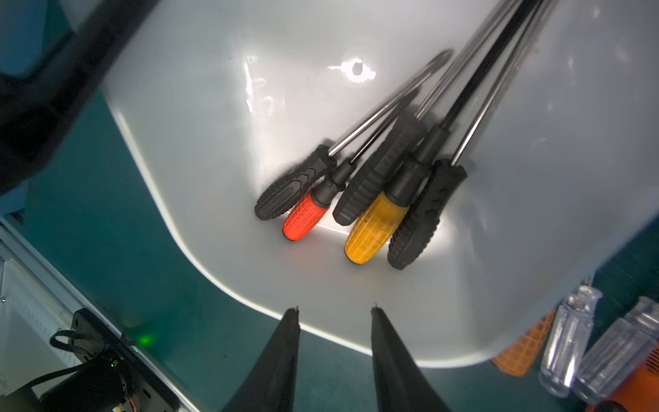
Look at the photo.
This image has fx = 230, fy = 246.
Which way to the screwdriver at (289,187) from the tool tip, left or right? left
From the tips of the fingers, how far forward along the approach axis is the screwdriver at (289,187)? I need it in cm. ~7.4 cm
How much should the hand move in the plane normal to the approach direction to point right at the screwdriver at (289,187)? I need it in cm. 3.0 cm to the left; 2.8 cm up
